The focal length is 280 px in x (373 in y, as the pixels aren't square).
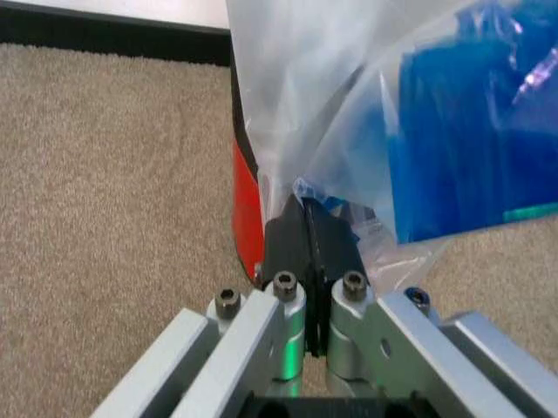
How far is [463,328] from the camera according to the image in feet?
0.24

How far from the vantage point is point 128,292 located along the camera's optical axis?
31.4 centimetres

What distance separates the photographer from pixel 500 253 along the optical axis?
0.42 meters

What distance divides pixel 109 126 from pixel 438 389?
451mm

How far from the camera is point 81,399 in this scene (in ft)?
0.87

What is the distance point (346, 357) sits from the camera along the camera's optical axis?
8.9 centimetres

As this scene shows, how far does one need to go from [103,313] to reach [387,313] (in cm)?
31.7

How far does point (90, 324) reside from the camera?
0.29 meters

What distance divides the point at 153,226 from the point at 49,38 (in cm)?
29.7

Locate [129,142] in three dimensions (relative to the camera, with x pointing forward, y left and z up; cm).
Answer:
(39.6, 20.6, 7.3)

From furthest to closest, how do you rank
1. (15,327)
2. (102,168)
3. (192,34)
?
1. (192,34)
2. (102,168)
3. (15,327)

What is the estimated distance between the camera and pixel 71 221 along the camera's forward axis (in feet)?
1.10

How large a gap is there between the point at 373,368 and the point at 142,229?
12.96 inches

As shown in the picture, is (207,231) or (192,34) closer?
(207,231)

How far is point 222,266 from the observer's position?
1.131ft

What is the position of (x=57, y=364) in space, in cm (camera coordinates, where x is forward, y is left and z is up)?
(27.3, 21.2, -11.1)

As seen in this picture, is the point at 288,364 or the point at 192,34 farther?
the point at 192,34

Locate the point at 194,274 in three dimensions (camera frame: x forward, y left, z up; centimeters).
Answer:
(33.5, 9.6, -5.6)

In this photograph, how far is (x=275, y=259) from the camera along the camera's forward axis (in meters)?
0.10

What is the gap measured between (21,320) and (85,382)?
8.4cm

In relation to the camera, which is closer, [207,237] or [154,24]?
[207,237]

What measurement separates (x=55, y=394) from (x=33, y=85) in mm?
332

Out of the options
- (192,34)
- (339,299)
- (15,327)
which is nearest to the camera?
(339,299)
